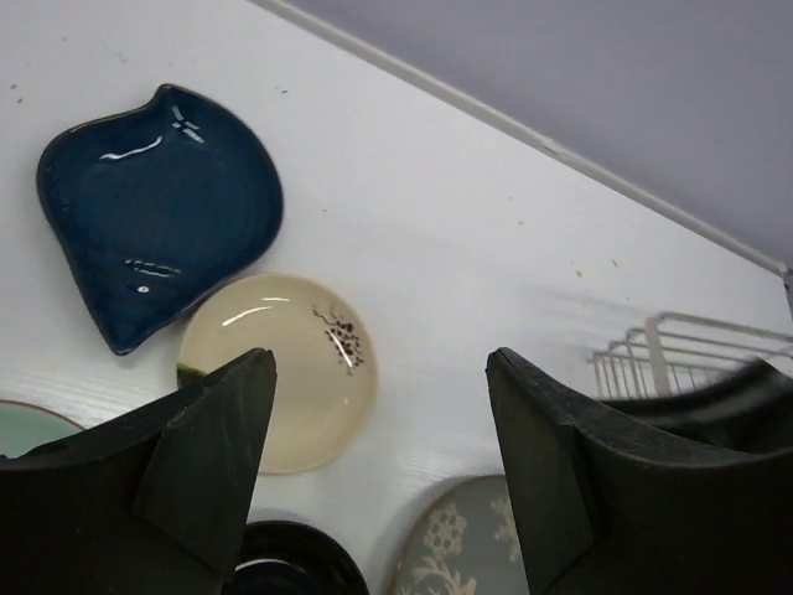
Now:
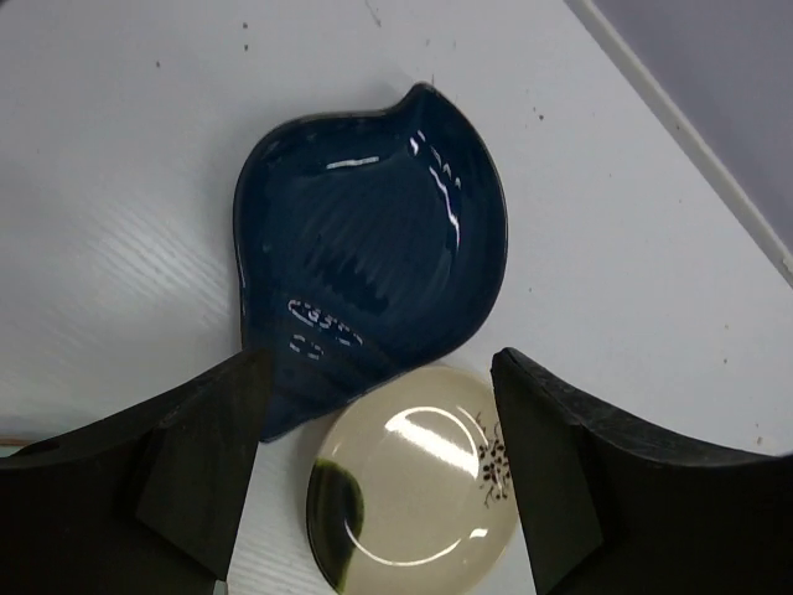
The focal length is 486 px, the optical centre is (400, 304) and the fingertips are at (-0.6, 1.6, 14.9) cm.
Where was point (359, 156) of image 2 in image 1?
[135, 146]
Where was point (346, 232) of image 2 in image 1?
[145, 202]
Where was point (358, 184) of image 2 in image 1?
[143, 165]
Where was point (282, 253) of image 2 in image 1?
[97, 227]
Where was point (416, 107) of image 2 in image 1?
[167, 100]
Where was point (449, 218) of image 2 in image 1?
[227, 172]
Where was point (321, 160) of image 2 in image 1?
[103, 155]
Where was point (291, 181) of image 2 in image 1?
[84, 175]
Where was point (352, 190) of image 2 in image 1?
[139, 171]
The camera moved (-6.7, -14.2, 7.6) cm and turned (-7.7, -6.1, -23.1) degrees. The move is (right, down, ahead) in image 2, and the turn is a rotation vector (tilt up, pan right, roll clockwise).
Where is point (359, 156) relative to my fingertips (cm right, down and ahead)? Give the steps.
In image 1: (135, 146)
Lens distortion: small
With the camera's turn undone = (135, 146) rotated by (7.7, 6.1, 23.1) degrees = (279, -5)
Parallax in y = -5 - 156 = -161 px
Pixels from centre = -5 - 304 = -309 px
Depth = (focal length × move down - pixels from centre × move ahead) / parallax = (486 × (-14.2) - (-309) × 7.6) / (-161) = (-6901.2 - (-2348.4)) / (-161) = -4552.8 / (-161) = 28.3 cm
Right of the camera = (x - centre x) × depth / focal length = (359 - 400) × 28.3 / 486 = -2.4 cm
Down from the camera = (y - centre y) × depth / focal length = (156 - 304) × 28.3 / 486 = -8.6 cm
Offset = (right, down, depth) - fingertips = (-2.4, -8.6, 28.3) - (-0.6, 1.6, 14.9) = (-1.8, -10.2, 13.4) cm
Between the fingers? no
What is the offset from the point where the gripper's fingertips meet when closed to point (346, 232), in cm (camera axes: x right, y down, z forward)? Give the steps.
In image 1: (145, 202)
Lens distortion: small
With the camera's turn undone = (145, 202) rotated by (7.7, 6.1, 23.1) degrees = (268, 55)
Parallax in y = 55 - 232 = -177 px
Pixels from centre = 55 - 304 = -249 px
Depth = (focal length × move down - pixels from centre × move ahead) / parallax = (486 × (-14.2) - (-249) × 7.6) / (-177) = (-6901.2 - (-1892.4)) / (-177) = -5008.8 / (-177) = 28.3 cm
Right of the camera = (x - centre x) × depth / focal length = (346 - 400) × 28.3 / 486 = -3.1 cm
Down from the camera = (y - centre y) × depth / focal length = (232 - 304) × 28.3 / 486 = -4.2 cm
Offset = (right, down, depth) - fingertips = (-3.1, -4.2, 28.3) - (-0.6, 1.6, 14.9) = (-2.5, -5.8, 13.4) cm
Between the fingers? no
